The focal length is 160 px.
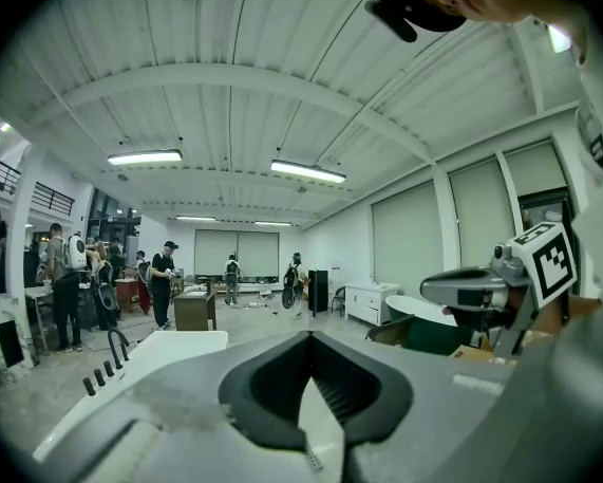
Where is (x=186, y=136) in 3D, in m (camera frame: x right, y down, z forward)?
(-1.532, -1.406, 1.652)

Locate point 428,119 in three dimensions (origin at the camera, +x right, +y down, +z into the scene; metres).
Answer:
(1.505, -1.493, 1.332)

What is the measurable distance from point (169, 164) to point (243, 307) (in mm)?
3767

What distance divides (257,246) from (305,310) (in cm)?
270.1

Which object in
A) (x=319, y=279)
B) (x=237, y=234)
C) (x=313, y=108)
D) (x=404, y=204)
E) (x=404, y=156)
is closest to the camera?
(x=313, y=108)

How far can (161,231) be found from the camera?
4464 millimetres

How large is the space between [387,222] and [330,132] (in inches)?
80.50

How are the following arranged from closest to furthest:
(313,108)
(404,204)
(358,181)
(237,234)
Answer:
(313,108), (404,204), (358,181), (237,234)

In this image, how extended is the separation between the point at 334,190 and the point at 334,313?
2.802m

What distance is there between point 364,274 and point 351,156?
2.361 meters

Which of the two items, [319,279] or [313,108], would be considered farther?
[319,279]

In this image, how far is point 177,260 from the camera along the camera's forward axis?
4708 mm

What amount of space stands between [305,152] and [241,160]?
1034mm

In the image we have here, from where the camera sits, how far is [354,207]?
3.758m

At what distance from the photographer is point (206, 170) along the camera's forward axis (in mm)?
2502

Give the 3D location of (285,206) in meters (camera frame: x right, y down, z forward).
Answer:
(-0.460, -1.014, 4.550)

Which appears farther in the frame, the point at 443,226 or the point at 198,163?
the point at 198,163

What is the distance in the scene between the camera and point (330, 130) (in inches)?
70.16

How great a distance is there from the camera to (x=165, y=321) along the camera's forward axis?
6.986 feet

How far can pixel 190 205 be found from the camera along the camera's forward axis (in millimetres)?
3996

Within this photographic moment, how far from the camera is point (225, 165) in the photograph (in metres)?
2.443

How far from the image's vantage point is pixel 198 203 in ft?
13.093

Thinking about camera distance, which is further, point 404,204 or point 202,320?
point 404,204
